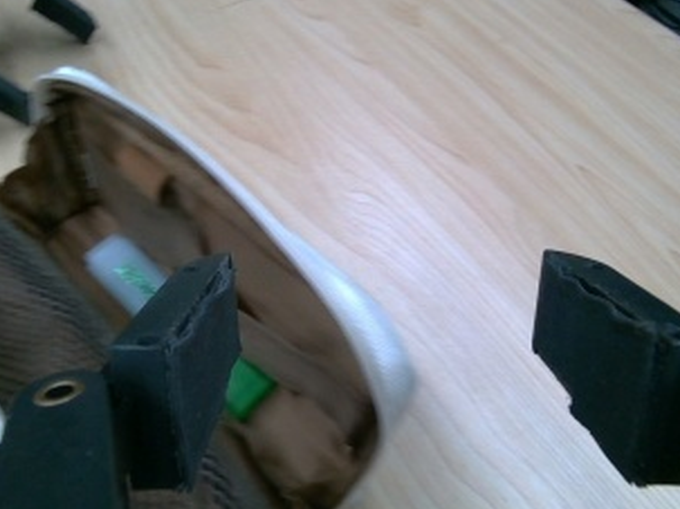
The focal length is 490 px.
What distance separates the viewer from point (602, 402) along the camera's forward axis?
0.257 feet

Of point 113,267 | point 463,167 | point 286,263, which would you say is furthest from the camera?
point 463,167

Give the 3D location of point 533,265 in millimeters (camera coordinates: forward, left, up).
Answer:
(276, -110, -6)

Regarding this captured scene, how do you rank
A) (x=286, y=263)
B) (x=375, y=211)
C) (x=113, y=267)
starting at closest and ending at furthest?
(x=286, y=263) < (x=113, y=267) < (x=375, y=211)

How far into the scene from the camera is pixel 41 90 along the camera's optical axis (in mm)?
211

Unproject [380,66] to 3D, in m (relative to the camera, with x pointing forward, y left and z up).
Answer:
(0.362, -0.030, 0.141)

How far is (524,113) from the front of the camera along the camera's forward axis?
1.118 ft

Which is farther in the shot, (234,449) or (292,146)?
(292,146)

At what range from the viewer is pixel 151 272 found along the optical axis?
25.2 cm

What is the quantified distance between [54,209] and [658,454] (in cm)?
27.8

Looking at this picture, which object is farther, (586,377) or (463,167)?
(463,167)

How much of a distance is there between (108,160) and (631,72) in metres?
0.37

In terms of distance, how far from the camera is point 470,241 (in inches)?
11.16

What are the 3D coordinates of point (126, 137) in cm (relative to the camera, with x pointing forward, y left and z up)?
(19.3, 8.4, 4.6)

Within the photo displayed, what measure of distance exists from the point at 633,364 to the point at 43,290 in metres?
0.20

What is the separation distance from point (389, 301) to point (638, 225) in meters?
0.16

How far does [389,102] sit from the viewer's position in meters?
0.34

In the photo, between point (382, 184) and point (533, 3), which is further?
point (533, 3)

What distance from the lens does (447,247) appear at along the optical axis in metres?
0.28

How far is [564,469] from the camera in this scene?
221mm

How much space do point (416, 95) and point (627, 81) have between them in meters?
0.17

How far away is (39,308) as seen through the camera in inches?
7.37

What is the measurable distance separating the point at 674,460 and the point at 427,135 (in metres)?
0.28
